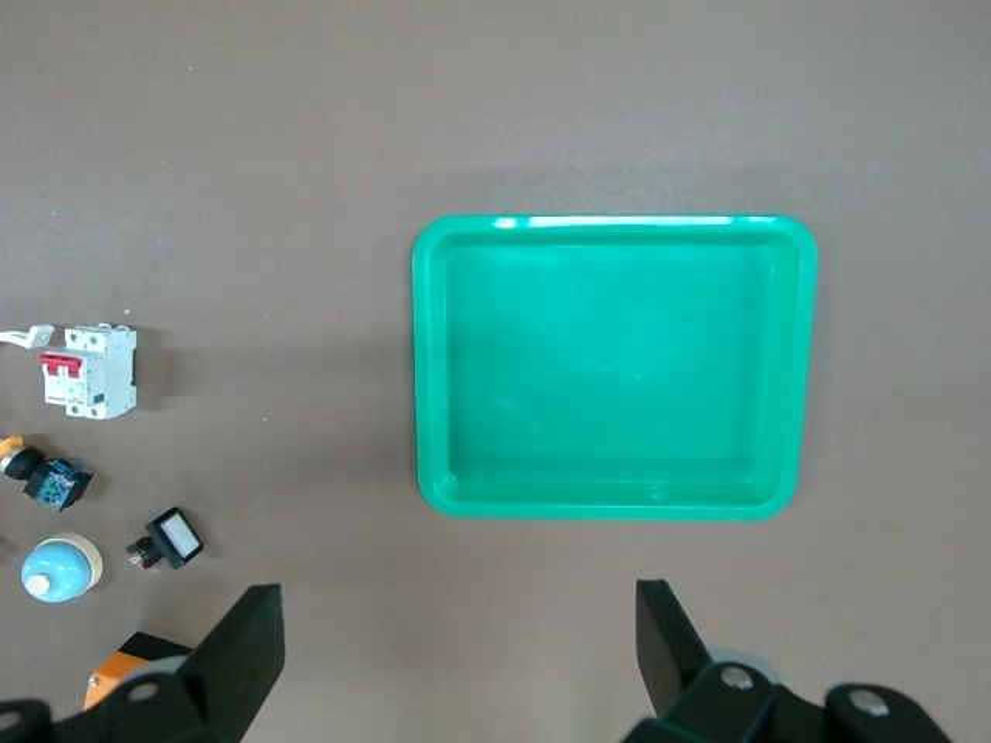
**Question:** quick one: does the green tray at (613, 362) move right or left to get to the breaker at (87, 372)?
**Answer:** Left.

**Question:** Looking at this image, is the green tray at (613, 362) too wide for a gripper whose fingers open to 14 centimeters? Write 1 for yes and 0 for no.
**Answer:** 1

